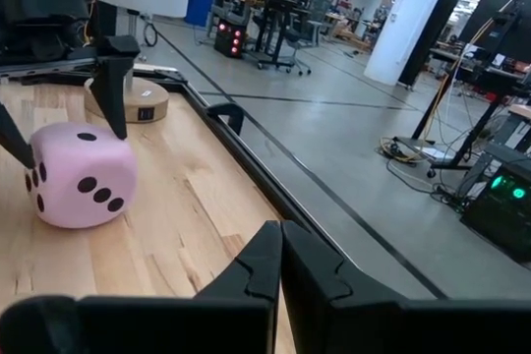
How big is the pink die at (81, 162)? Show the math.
Actual size ≈ 10.2 cm
Edges: (81, 123), (81, 227)
Size in pixels = 227 - 123 = 104 px
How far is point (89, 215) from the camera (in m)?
0.302
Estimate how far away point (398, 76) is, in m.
4.911
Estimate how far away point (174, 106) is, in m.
0.624
